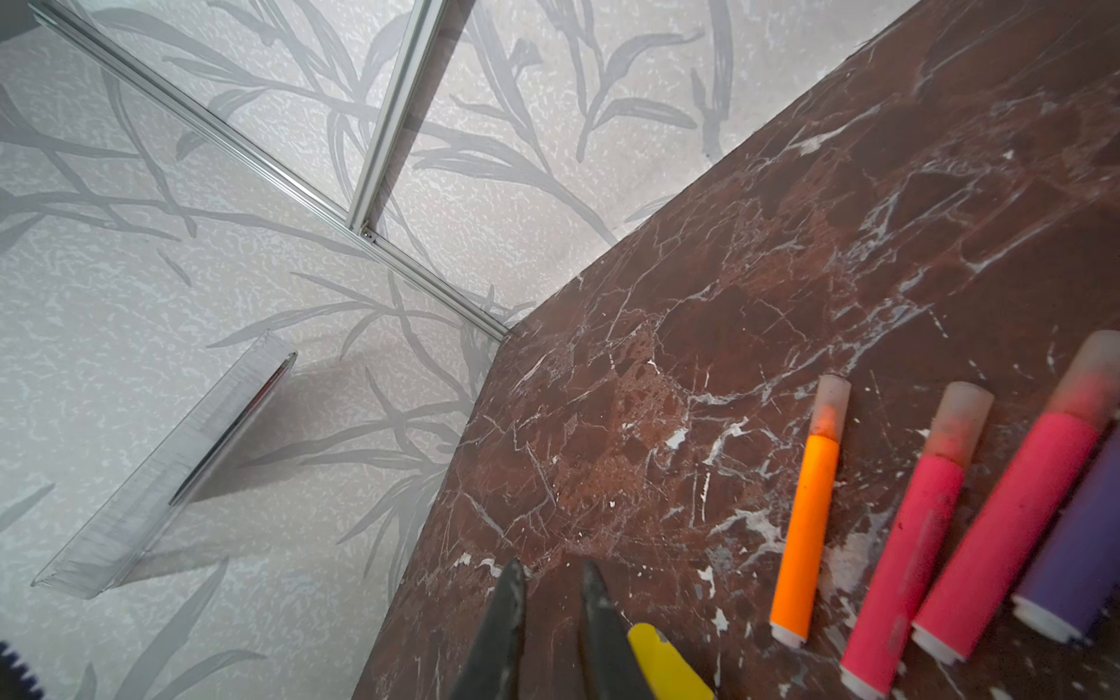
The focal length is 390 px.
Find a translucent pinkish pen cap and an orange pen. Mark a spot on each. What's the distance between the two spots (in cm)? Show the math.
Translucent pinkish pen cap: pixel (966, 402), depth ≈ 17.4 cm
Orange pen: pixel (795, 591), depth ≈ 19.0 cm
Gap across the image ≈ 10.9 cm
Depth gap = 19.0 - 17.4 = 1.6 cm
Total distance = sqrt(gap across the image^2 + depth gap^2) = sqrt(10.9^2 + 1.6^2) = 11.0 cm
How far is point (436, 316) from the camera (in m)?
0.92
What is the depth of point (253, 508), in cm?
63.1
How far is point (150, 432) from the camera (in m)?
0.59
